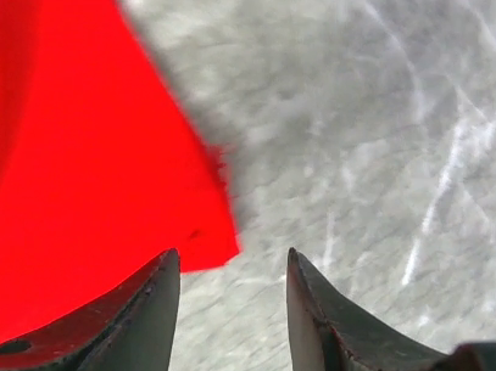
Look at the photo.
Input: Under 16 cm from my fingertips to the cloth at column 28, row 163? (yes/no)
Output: yes
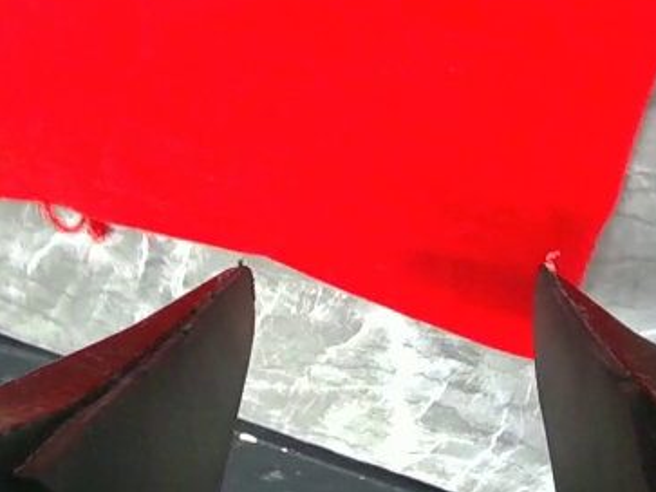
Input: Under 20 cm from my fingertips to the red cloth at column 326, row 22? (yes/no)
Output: yes
